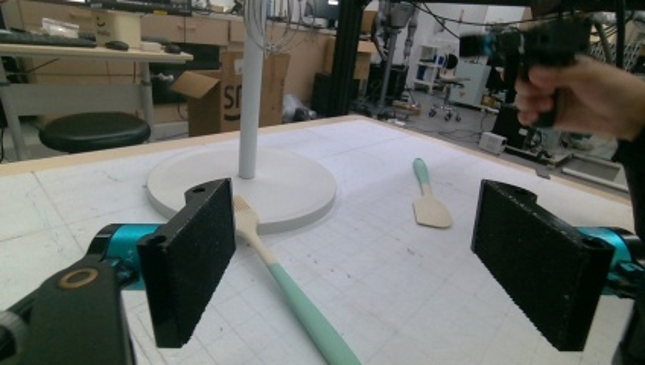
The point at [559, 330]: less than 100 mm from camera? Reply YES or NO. YES.
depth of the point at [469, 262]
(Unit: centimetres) 30.0
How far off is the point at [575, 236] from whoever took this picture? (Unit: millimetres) 68
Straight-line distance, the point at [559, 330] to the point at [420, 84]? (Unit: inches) 187.6
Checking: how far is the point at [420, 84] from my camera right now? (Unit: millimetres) 4456
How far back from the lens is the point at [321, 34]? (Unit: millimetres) 3412
